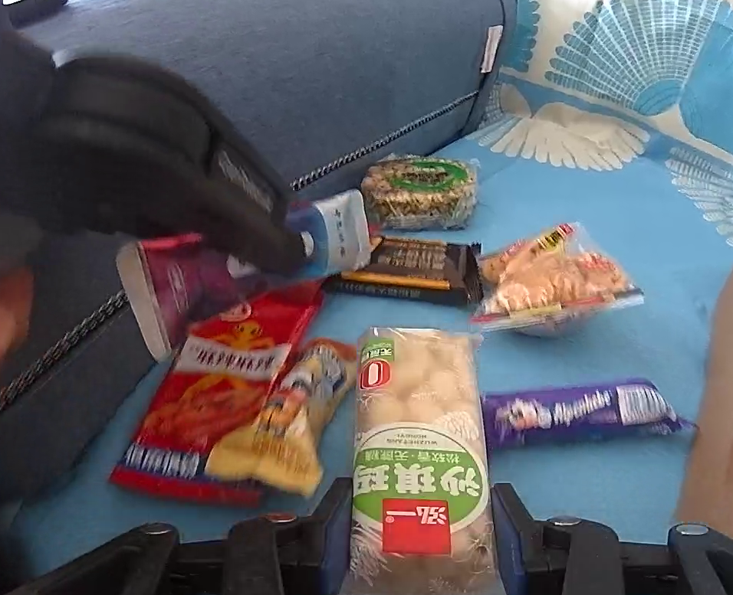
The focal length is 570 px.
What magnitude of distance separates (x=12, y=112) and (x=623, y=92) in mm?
567

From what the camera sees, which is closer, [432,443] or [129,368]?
[432,443]

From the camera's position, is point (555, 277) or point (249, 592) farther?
point (555, 277)

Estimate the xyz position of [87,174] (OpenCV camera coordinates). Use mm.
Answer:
(-55, -25, 102)

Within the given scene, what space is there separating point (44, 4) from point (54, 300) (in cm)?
14.4

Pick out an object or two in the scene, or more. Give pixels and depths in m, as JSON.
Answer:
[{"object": "purple bar", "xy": [576, 415], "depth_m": 0.240}, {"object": "long green-and-white snack pack", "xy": [419, 444], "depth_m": 0.132}, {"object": "yellow packet", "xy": [292, 420], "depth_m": 0.215}, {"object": "red chili packet", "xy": [215, 397], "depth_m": 0.246}]

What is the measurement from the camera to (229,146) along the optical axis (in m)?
0.12

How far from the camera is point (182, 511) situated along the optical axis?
212mm

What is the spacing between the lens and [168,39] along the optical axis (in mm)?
250

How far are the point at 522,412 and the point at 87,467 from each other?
7.67 inches

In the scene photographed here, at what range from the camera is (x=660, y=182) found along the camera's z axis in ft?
1.61

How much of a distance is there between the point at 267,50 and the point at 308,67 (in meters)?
0.04

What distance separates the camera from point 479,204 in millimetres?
422

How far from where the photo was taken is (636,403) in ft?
0.81

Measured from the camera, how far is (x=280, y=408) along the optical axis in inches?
8.79

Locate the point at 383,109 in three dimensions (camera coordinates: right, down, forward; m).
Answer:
(0.011, -0.140, 0.412)

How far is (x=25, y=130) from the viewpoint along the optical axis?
3.46 inches

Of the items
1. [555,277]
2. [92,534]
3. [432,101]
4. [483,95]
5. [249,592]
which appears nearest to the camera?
[249,592]
